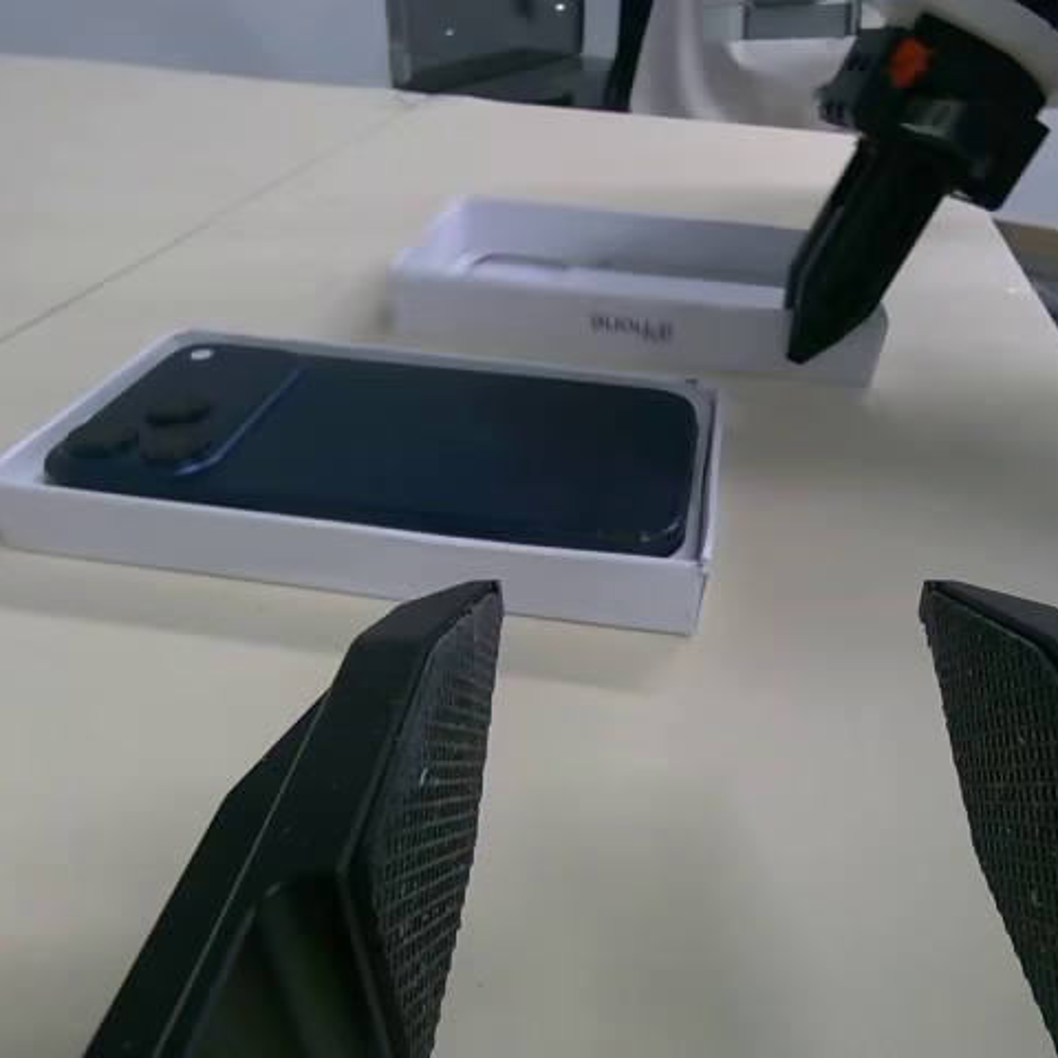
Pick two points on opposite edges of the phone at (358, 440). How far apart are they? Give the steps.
Actual span ≈ 15.4 cm
Opposite edges: (97, 413), (695, 476)
Span in the image = √((695 - 97)² + (476 - 413)²) = 601 px
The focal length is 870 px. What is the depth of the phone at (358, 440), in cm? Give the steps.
Depth = focal length · actual span / span in the image = 870 · 15.4 / 601 = 22.3 cm
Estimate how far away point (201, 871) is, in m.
0.060
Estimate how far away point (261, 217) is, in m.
0.428
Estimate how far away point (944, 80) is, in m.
0.244
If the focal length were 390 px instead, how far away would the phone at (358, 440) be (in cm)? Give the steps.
Depth = focal length · actual span / span in the image = 390 · 15.4 / 601 = 10.0 cm
